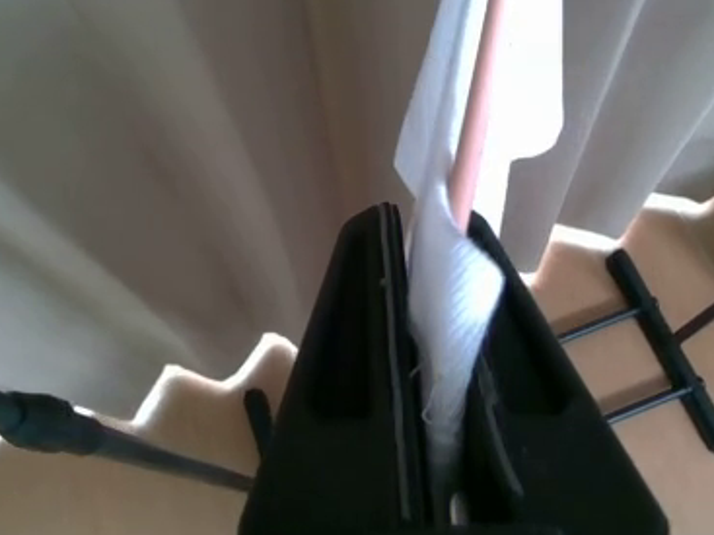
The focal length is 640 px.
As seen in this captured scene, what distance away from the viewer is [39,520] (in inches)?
47.39

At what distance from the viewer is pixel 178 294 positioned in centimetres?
94.3

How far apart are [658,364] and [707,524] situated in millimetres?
286

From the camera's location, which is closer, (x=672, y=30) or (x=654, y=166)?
(x=672, y=30)

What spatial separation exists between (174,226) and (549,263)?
82.4 centimetres

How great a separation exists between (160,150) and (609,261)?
0.973 metres

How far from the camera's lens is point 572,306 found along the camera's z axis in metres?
1.271

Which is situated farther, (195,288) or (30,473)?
(30,473)

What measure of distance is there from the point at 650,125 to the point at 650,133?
0.086 feet

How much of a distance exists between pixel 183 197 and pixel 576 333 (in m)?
0.831

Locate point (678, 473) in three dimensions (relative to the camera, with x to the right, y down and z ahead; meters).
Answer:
(0.570, 0.366, 1.116)

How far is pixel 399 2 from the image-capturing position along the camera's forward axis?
1.900 ft

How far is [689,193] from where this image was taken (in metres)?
1.269

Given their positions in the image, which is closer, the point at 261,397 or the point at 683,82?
the point at 683,82

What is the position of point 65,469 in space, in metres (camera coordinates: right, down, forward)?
(-0.564, 0.391, 1.233)

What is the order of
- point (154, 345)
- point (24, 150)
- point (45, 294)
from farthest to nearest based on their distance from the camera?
point (154, 345)
point (45, 294)
point (24, 150)

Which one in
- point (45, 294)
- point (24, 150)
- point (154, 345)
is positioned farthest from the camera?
point (154, 345)

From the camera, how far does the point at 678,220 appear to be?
132.4cm

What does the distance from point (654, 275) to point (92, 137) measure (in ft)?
3.630

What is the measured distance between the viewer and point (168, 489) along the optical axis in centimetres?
120.1

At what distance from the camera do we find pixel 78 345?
0.962 m

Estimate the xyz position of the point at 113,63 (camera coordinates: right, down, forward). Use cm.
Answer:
(-20.3, -17.1, 52.6)

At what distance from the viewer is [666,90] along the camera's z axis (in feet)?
2.807
